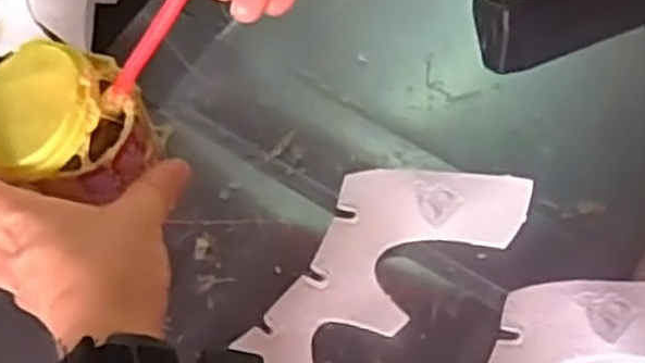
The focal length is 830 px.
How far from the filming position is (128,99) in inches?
15.37

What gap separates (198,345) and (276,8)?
0.537 ft

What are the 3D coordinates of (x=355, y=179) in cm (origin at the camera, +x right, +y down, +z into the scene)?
(1.7, 0.0, 43.3)

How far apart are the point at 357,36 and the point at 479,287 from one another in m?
0.161

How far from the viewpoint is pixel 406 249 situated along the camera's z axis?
416 millimetres

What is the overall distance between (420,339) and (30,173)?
0.628ft

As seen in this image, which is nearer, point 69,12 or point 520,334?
point 520,334

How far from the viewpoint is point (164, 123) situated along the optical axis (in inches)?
18.43

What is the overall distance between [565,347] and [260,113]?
207 millimetres

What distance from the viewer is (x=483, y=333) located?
1.275 feet

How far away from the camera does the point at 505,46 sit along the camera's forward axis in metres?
0.337

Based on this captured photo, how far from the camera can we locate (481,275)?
405 millimetres

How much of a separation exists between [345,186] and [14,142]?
0.158m

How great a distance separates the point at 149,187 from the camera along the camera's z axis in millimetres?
385

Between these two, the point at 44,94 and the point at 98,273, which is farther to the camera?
the point at 44,94

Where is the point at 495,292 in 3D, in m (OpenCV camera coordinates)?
(0.084, 0.054, 0.399)

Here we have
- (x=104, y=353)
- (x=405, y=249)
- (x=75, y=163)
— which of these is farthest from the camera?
(x=405, y=249)

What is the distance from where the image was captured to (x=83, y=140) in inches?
14.75

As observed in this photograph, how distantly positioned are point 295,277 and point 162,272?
0.083 metres

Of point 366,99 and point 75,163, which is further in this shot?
point 366,99

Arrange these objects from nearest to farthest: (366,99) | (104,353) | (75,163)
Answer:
(104,353)
(75,163)
(366,99)

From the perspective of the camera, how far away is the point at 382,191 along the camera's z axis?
16.83 inches

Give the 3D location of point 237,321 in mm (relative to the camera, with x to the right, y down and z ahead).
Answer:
(-42, 69, 407)
